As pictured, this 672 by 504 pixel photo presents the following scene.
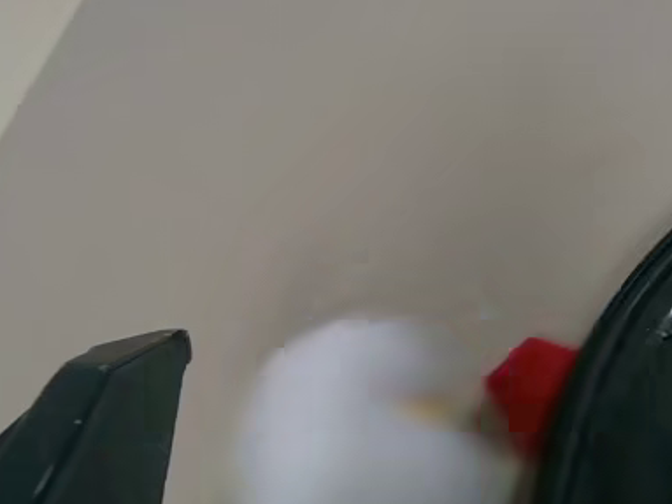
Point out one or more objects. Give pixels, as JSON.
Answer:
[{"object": "white pompom", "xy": [360, 476]}]

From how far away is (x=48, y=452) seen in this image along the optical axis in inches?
2.55

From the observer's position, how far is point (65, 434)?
67mm

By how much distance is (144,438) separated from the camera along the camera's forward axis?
8.4cm

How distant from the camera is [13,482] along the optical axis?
6.2 centimetres

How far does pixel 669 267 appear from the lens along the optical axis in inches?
5.67

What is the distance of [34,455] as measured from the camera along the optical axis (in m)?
0.064
